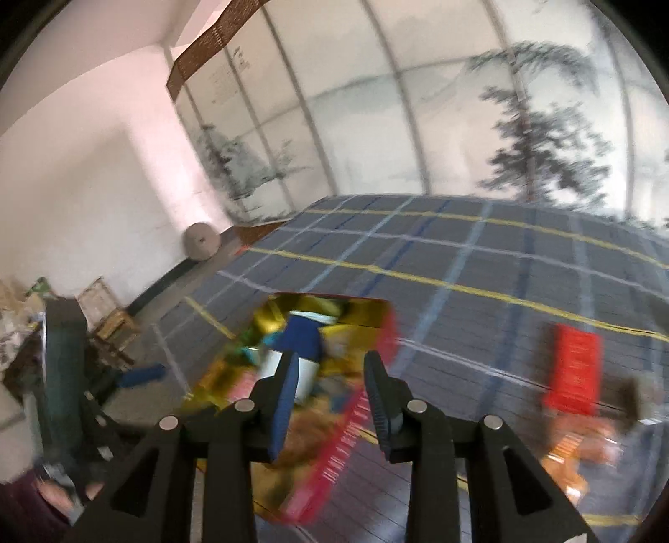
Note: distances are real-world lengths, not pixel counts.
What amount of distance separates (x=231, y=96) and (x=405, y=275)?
1.74 metres

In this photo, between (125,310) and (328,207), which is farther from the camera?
(125,310)

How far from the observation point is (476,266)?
1.100ft

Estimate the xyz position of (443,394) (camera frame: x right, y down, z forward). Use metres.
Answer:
(0.107, 0.099, 0.210)

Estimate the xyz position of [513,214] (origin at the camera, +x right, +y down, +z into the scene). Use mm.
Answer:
(379, -153, 414)

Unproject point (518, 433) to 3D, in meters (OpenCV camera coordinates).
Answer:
(0.160, 0.123, 0.147)

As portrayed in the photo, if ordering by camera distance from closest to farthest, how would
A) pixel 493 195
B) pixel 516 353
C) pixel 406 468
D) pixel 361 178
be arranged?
1. pixel 406 468
2. pixel 516 353
3. pixel 493 195
4. pixel 361 178

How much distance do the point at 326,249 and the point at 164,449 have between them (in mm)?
493

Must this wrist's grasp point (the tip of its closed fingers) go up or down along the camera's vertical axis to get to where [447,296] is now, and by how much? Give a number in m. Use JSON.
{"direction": "up", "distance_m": 0.026}

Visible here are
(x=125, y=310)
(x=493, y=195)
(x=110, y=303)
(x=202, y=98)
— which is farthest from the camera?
(x=125, y=310)

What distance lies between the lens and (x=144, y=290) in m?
2.50

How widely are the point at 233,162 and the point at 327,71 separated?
3.557 feet

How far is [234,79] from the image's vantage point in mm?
1168

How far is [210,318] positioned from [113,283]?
284.9cm

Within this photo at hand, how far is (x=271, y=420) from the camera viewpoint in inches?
2.88

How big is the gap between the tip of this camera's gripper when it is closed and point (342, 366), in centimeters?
14.6

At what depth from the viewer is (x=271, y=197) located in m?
1.78

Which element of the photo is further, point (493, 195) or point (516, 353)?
point (493, 195)

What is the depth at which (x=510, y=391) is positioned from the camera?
7.13 inches

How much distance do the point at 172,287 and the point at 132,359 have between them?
1.21m

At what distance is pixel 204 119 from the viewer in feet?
4.95

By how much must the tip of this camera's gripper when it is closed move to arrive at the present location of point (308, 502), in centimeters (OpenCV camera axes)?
(-1.7, 12.4, 1.4)

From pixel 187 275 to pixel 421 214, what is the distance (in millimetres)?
2913

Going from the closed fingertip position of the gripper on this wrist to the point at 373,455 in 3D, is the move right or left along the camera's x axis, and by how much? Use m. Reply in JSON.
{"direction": "right", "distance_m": 0.036}

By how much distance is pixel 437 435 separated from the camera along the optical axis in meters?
0.06

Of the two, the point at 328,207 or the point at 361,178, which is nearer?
the point at 328,207

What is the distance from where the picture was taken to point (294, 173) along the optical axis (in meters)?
1.48
